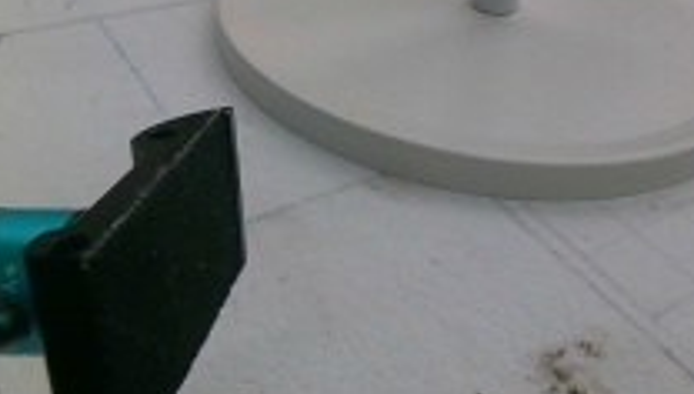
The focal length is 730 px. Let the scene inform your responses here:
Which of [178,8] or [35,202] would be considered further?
[178,8]

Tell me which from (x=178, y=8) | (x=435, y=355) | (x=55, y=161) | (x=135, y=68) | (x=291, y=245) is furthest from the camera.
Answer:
(x=178, y=8)

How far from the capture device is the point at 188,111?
0.759 ft

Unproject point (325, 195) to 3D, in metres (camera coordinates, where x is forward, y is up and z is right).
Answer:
(0.202, 0.001, -0.005)

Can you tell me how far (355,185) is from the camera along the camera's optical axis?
0.678 ft

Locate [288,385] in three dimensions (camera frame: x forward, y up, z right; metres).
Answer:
(0.155, -0.038, -0.011)

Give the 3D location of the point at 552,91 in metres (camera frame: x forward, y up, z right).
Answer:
(0.232, 0.035, 0.068)

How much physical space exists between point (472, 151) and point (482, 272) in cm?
3.7

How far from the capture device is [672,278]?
0.598 feet

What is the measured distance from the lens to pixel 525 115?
0.719ft

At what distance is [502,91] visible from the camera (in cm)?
23.1

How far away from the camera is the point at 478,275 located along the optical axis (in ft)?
0.59

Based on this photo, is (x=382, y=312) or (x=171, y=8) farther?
(x=171, y=8)

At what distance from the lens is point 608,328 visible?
169 mm

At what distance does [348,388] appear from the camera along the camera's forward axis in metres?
0.15

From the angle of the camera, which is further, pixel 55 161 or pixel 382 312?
pixel 55 161

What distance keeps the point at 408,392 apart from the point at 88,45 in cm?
17.5

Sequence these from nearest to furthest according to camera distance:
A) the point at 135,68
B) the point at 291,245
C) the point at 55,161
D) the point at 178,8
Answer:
the point at 291,245
the point at 55,161
the point at 135,68
the point at 178,8

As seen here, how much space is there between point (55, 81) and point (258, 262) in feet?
0.35

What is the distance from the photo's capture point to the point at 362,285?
176 mm

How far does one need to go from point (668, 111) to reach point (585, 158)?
0.155 feet

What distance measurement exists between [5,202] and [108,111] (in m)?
0.05

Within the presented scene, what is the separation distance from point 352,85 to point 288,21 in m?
0.05
